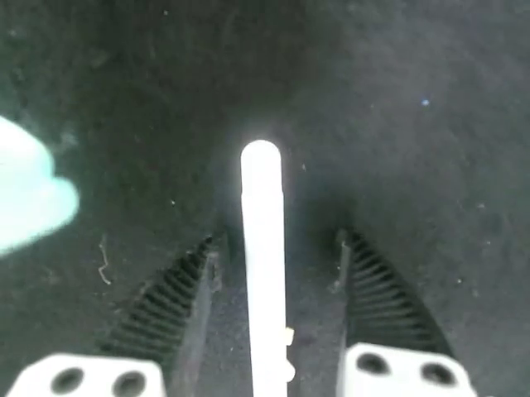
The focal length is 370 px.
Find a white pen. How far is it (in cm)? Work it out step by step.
Pixel: (263, 215)
Opposite edges: (246, 270), (284, 267)
Span in pixels = sqrt((284 - 246)^2 + (270 - 267)^2) = 38 px
Real span: about 1.3 cm
Depth = focal length * real span / span in pixels = 370 * 1.3 / 38 = 12.7 cm
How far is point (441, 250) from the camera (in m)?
0.128
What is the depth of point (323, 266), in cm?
13.1
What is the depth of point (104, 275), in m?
0.128
